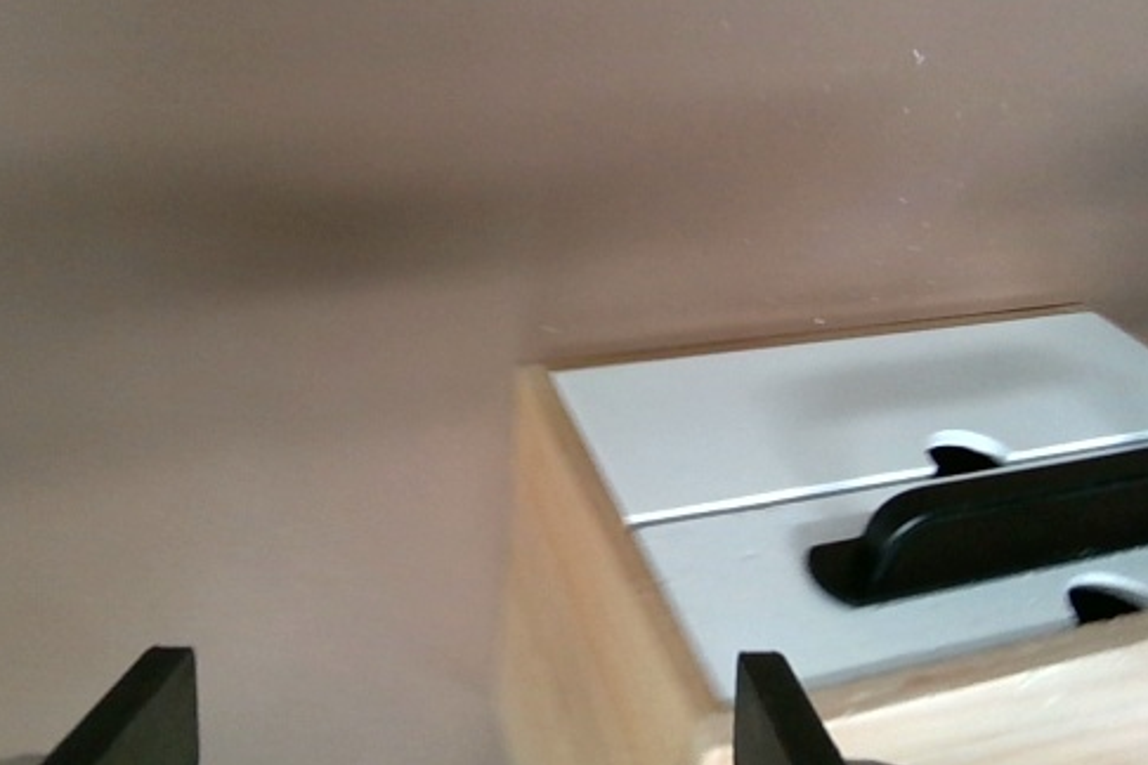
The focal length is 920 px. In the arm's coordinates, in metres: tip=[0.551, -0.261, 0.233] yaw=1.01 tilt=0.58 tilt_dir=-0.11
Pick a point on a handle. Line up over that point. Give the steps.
Handle: at (1028, 522)
Where the gripper would land: (324, 150)
Offset right in the image ≈ 0.227 m
Offset up in the image ≈ -0.114 m
Image right, in the arm's axes = (cos(yaw), sin(yaw)) = (cos(1.01), sin(1.01)) = (0.532, 0.847)
Image up, in the arm's axes = (-sin(yaw), cos(yaw)) = (-0.847, 0.532)
Move = offset right · image right + offset up · image up = 0.227 · (0.532, 0.847) + (-0.114) · (-0.847, 0.532) = (0.217, 0.132) m
Target = tip + move = (0.551, -0.261) + (0.217, 0.132) = (0.768, -0.129) m
Distance to move = √(0.217² + 0.132²) = 0.254 m
Lined up before the move (within 0.02 m)? 0.254 ≥ 0.02, so no
